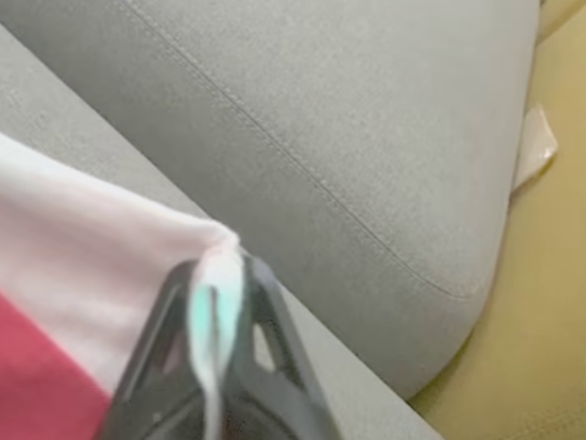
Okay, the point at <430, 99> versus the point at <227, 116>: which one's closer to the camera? the point at <227, 116>
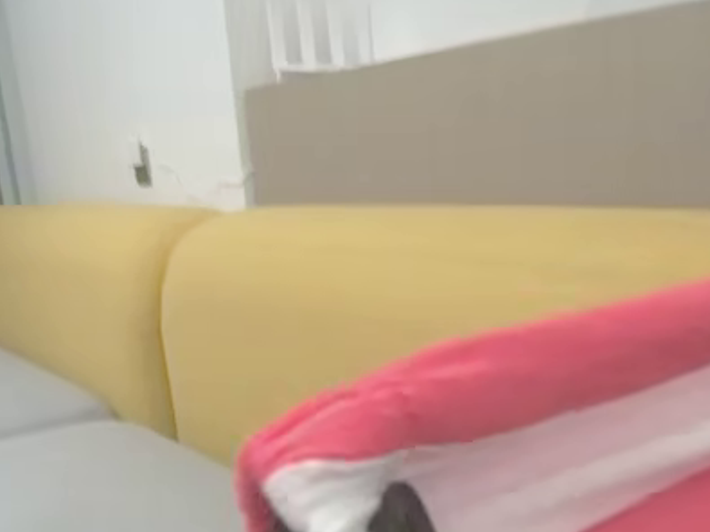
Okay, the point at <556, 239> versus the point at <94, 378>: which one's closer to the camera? the point at <556, 239>
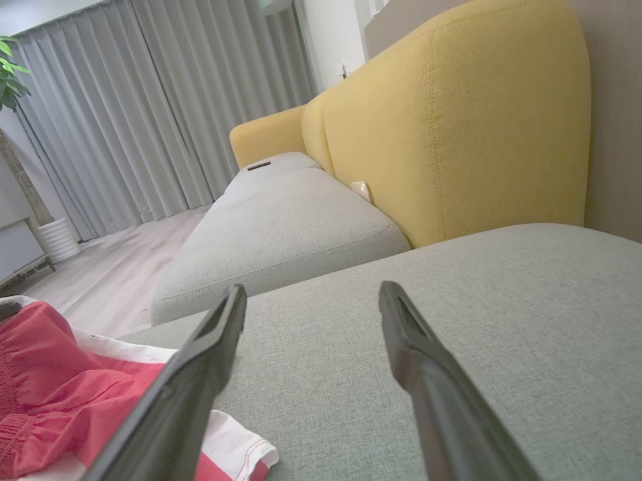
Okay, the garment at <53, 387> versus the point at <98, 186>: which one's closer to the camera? the garment at <53, 387>
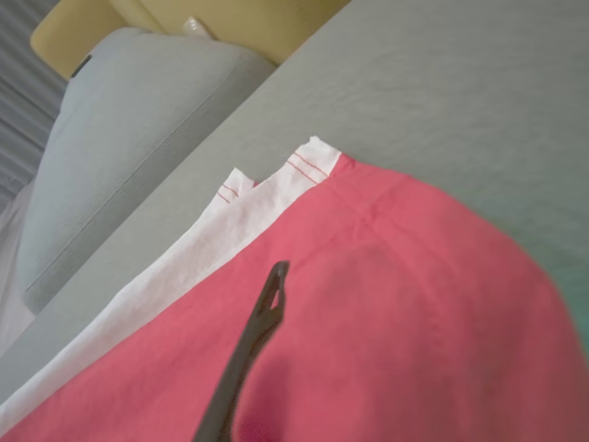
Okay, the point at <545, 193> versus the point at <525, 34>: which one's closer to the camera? the point at <545, 193>
